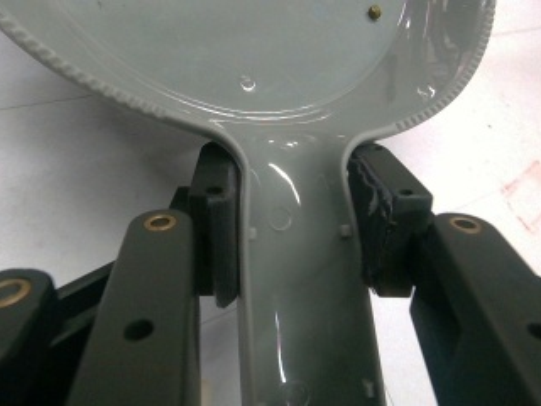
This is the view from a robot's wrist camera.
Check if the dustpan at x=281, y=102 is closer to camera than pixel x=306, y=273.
no

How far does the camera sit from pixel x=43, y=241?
11.5 cm

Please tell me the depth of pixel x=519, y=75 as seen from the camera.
23.4 cm

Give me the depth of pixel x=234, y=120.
10.7 cm

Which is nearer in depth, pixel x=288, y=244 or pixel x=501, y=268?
pixel x=501, y=268

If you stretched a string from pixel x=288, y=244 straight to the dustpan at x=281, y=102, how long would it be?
5.1 cm

